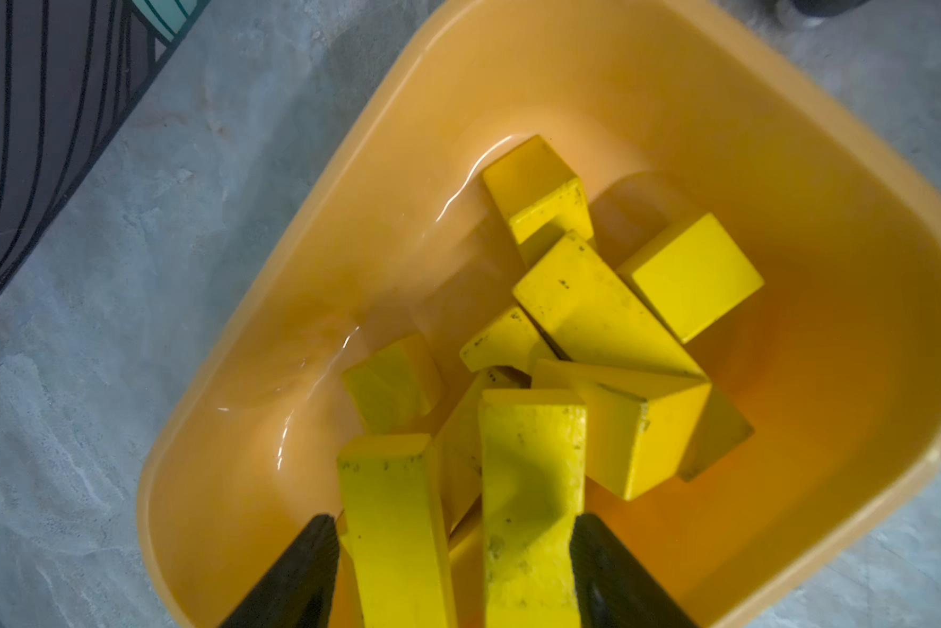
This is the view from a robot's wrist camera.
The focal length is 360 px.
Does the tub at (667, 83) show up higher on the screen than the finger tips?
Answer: yes
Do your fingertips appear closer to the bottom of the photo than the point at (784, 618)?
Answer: no
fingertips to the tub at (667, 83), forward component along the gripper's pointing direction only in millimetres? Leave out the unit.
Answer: 68
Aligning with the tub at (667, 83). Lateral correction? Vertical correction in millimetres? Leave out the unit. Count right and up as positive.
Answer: 66, 100
